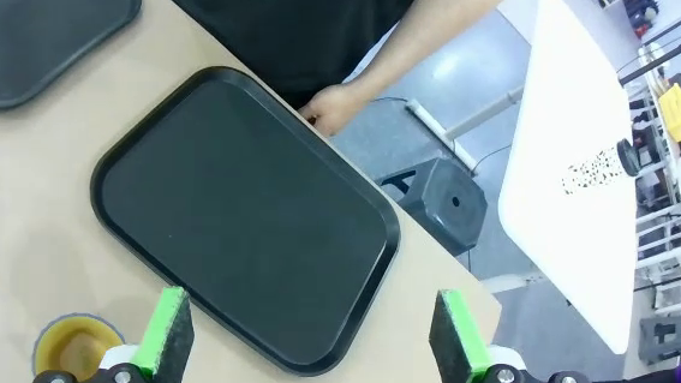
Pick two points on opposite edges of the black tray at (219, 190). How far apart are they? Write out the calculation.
True span: about 34.6 cm
Opposite edges: (141, 122), (365, 313)
Span in the image = sqrt((365 - 141)^2 + (313 - 122)^2) = 294 px
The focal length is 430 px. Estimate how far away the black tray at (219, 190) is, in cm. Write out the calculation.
Distance = focal length * true span / span in the image = 430 * 34.6 / 294 = 50.6 cm
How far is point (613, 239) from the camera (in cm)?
95.6
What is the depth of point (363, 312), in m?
0.51
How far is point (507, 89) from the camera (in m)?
2.52
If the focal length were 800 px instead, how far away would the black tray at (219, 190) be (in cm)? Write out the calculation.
Distance = focal length * true span / span in the image = 800 * 34.6 / 294 = 94.1 cm
